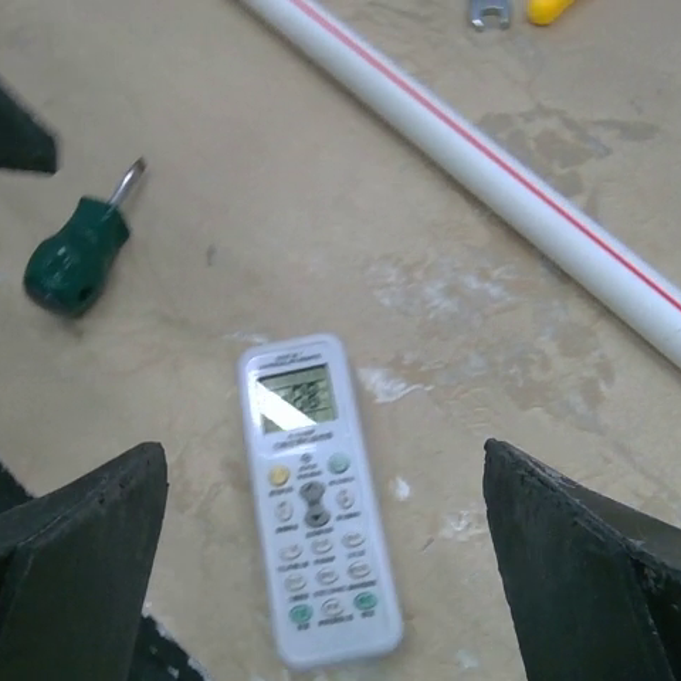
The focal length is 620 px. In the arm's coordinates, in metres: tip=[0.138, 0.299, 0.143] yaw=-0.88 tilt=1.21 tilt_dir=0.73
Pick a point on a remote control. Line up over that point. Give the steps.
Remote control: at (317, 497)
Where the gripper would land: (358, 515)
Offset right in the picture ~ -0.017 m
Offset up in the picture ~ 0.008 m
Picture right, in the arm's axes = (cos(yaw), sin(yaw)) = (cos(-0.88), sin(-0.88)) = (0.637, -0.771)
Picture up, in the arm's axes = (-sin(yaw), cos(yaw)) = (0.771, 0.637)
Move = offset right * picture right + offset up * picture up = -0.017 * (0.637, -0.771) + 0.008 * (0.771, 0.637) = (-0.005, 0.018) m
Target = tip + move = (0.138, 0.299) + (-0.005, 0.018) = (0.133, 0.317) m
Length of the move = sqrt((-0.005)**2 + 0.018**2) = 0.019 m
Already lined up (within 0.02 m)? 0.019 < 0.02, so yes
